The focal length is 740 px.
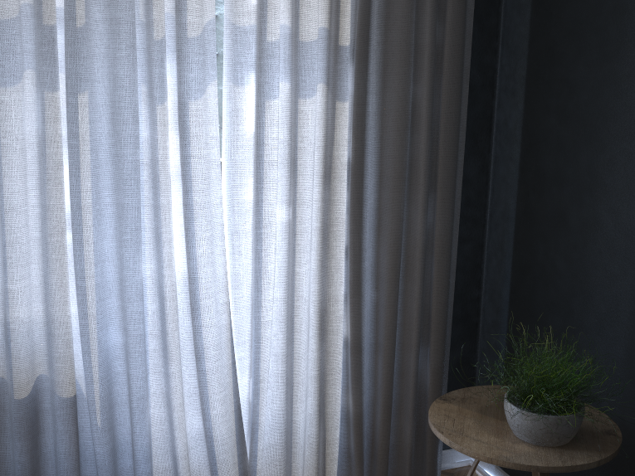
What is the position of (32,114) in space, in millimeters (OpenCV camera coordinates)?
(-851, -370, 2252)

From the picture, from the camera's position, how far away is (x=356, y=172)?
261 cm

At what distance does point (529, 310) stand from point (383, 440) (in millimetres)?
761

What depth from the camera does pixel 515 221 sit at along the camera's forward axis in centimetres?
291

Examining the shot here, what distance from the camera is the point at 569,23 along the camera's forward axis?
8.42ft

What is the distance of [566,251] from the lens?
2629mm

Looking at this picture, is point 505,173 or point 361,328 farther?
point 505,173

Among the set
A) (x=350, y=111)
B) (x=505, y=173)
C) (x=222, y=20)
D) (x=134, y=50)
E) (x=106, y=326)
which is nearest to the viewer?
(x=134, y=50)

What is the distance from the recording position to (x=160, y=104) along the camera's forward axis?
7.56 ft

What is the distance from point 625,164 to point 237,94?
1287 mm

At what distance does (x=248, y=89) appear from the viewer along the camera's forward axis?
2.45 meters

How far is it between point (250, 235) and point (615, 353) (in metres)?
1.30

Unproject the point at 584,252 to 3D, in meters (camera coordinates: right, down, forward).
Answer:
(0.94, 0.05, 2.54)

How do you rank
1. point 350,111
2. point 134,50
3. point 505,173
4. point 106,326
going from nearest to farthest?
point 134,50, point 106,326, point 350,111, point 505,173

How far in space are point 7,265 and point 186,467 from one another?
2.93 feet

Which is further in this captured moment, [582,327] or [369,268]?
[369,268]

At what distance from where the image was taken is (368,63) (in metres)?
2.55

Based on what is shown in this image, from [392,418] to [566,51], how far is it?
1.53 metres

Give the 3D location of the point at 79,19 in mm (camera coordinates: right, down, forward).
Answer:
(-699, -644, 2202)

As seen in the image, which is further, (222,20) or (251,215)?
(222,20)

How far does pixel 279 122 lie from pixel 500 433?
124 centimetres

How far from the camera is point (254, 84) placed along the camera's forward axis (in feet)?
8.07

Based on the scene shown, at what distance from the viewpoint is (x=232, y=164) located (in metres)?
2.48
